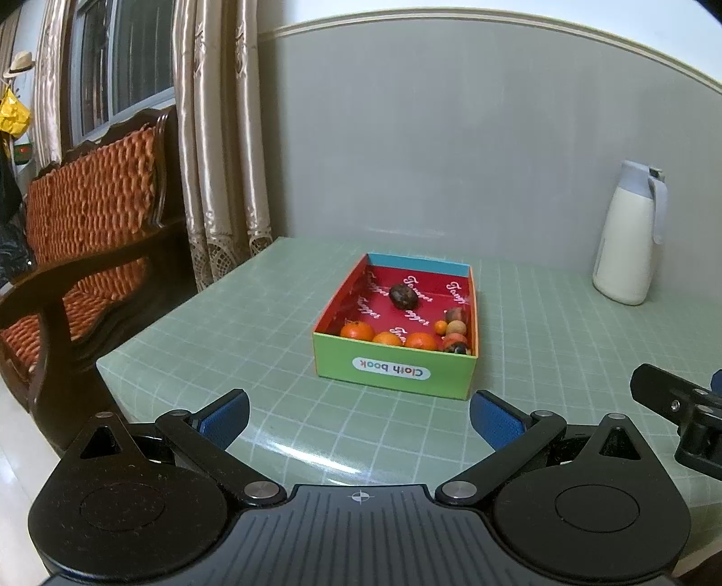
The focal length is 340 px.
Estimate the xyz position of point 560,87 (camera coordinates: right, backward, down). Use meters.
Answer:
(0.400, -0.470, -0.446)

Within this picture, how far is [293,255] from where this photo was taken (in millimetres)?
688

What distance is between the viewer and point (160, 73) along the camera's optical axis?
96.2 cm

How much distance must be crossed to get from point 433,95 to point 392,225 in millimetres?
311

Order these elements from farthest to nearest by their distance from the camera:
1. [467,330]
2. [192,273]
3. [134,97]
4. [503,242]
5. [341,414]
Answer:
[134,97] → [192,273] → [503,242] → [467,330] → [341,414]

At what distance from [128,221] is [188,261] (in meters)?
0.235

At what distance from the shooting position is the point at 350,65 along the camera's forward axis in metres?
0.601

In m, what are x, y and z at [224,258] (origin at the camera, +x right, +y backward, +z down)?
(-0.326, -0.760, -0.126)

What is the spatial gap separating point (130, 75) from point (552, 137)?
1650 millimetres

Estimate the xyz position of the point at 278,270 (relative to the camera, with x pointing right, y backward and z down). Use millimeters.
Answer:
(-153, -618, -75)

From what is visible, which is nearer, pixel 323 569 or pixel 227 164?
pixel 323 569

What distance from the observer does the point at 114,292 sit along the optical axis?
0.868 metres

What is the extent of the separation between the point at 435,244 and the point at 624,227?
16.32 inches

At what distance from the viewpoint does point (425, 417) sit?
12.27 inches

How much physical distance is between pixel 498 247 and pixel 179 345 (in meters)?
0.636

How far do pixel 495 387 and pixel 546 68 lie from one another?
0.619 metres

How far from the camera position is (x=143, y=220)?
2.460 ft

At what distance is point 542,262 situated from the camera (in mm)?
656

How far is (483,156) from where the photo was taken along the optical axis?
1.984 ft

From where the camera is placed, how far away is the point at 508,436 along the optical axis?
0.332ft

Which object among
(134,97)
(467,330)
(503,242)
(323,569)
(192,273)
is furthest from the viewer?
(134,97)

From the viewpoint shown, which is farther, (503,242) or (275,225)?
(275,225)

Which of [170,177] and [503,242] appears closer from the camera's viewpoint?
[503,242]
